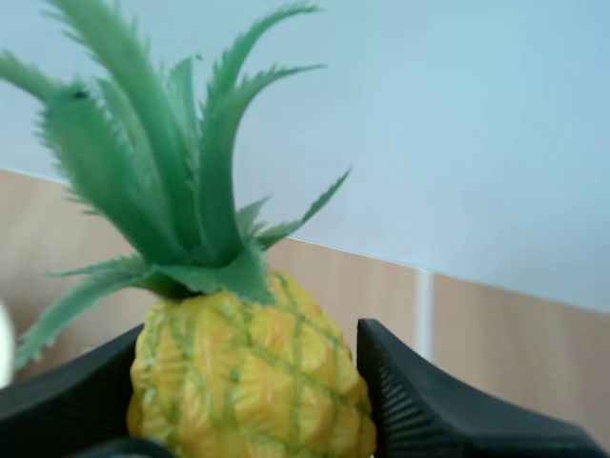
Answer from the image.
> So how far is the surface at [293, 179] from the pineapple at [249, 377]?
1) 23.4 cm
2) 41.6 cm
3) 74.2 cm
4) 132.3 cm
1) 23.4 cm
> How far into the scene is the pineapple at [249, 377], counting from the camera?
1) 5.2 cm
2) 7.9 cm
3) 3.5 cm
2) 7.9 cm
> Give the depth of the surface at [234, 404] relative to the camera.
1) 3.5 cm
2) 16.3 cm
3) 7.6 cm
3) 7.6 cm
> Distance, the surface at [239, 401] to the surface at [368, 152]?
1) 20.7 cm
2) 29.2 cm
1) 20.7 cm
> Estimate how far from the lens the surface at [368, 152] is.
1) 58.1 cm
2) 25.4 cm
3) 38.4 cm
2) 25.4 cm
